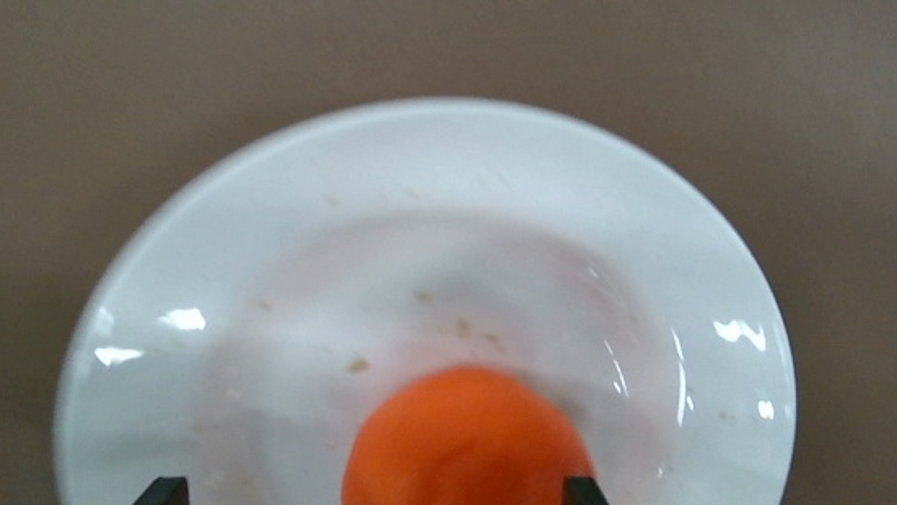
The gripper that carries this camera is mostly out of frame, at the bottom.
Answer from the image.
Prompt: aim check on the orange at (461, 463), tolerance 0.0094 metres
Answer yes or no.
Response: No

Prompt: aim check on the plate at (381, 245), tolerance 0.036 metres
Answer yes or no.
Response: No

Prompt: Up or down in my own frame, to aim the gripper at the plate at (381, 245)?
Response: up

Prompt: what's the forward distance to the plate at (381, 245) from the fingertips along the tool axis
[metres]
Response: 0.032

